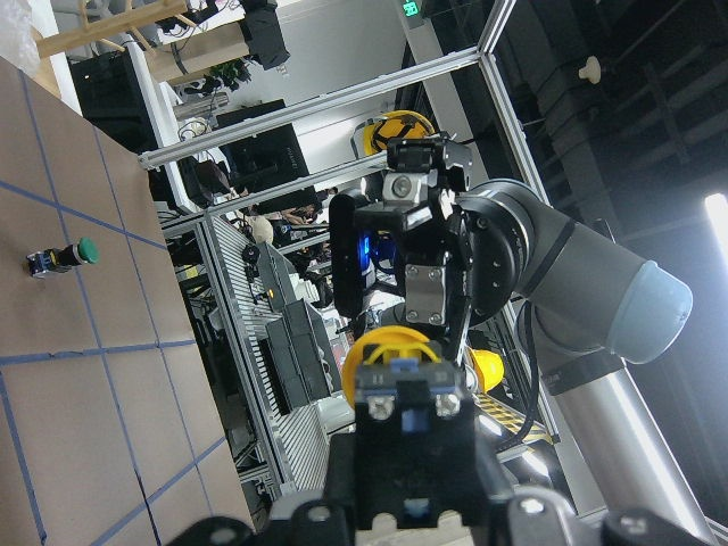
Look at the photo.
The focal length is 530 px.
Comparing the point at x=430, y=253 with the point at x=488, y=79, the object at greater depth is the point at x=488, y=79.
The additional distance from the camera to the point at x=158, y=438, beyond the point at x=667, y=468, is 43 cm.
The distance between the camera and the point at x=530, y=298 comes out to 43 cm.
The z-distance from the camera to the point at x=50, y=303 is 72 cm.
Measured from the camera, the point at x=373, y=309 is 34 cm away.
